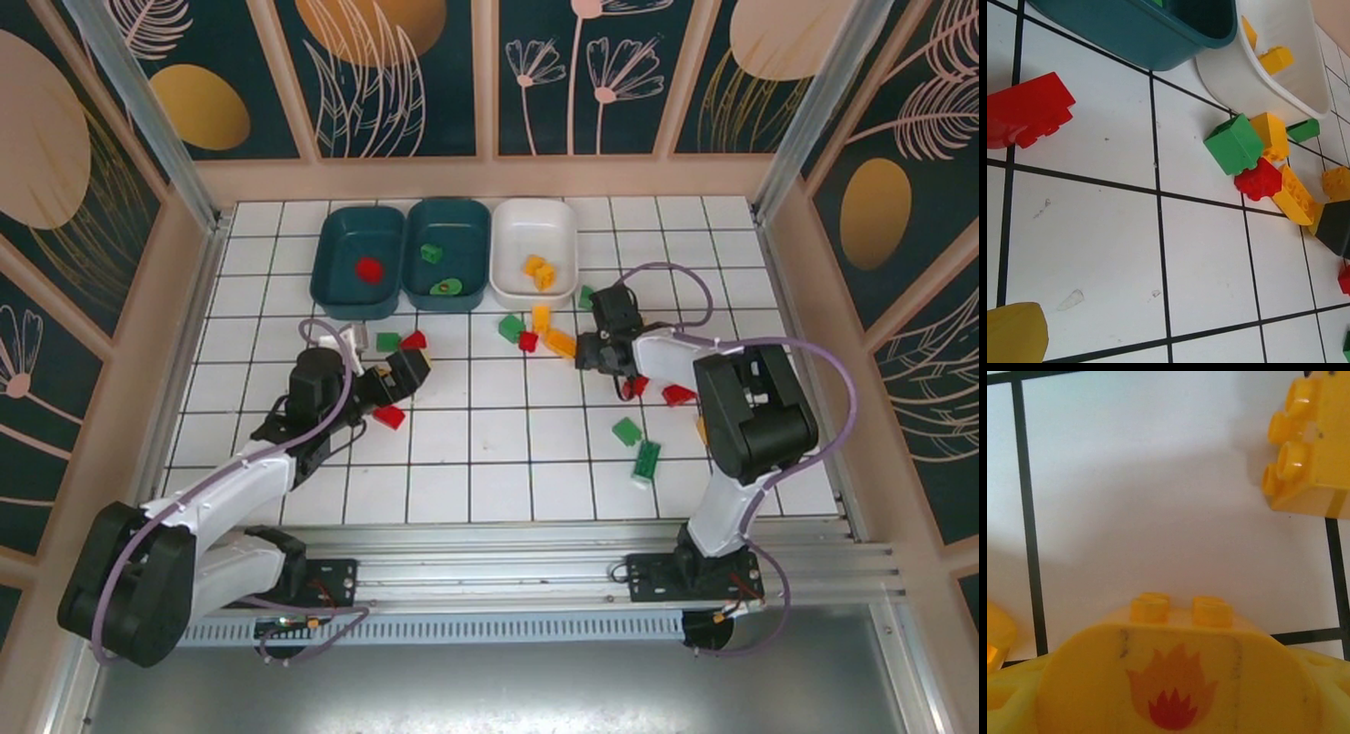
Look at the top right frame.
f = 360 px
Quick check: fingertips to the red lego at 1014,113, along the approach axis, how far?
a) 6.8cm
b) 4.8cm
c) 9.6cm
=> c)
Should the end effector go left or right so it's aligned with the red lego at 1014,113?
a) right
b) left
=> b)
